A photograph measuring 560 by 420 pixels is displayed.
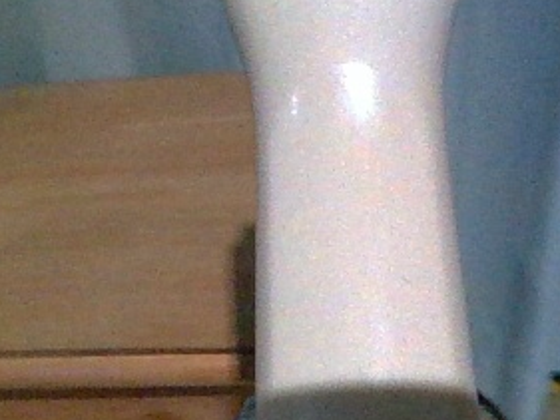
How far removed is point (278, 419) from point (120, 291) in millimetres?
433

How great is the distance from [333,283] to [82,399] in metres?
0.41

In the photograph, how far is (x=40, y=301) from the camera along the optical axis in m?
0.50

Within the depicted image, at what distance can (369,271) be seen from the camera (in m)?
0.08

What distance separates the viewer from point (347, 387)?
75 millimetres

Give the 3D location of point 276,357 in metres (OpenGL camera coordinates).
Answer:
(0.000, -0.015, -0.081)

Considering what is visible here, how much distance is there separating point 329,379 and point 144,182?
1.789 feet

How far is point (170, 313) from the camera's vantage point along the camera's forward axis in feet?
1.56

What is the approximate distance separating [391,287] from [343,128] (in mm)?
20

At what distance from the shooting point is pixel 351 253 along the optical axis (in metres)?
0.08

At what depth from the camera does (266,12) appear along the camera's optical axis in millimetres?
98

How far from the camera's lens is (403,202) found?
3.36 inches

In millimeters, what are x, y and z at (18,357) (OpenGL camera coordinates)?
(-151, -86, -455)

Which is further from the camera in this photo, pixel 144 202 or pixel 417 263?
pixel 144 202

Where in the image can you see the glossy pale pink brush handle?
[343,84]

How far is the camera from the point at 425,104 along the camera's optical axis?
0.09m

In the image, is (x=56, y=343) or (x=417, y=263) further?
(x=56, y=343)

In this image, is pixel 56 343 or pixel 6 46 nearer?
pixel 56 343
